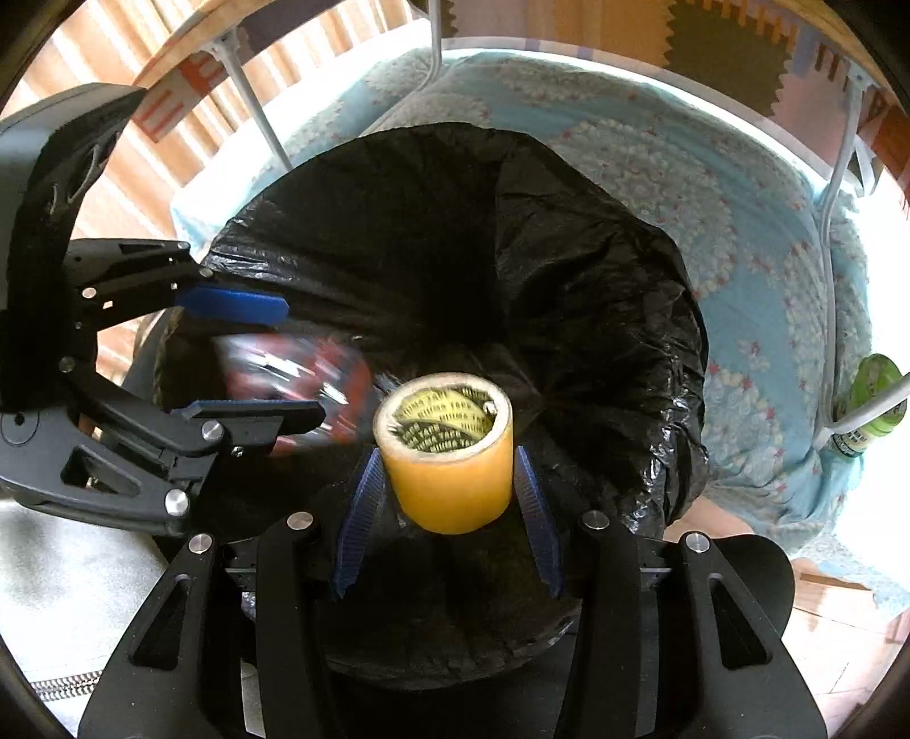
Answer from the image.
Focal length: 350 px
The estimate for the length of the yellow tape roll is 57 mm.
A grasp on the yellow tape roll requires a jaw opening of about 40 mm.
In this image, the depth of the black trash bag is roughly 170 mm.
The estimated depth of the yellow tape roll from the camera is 94 mm.
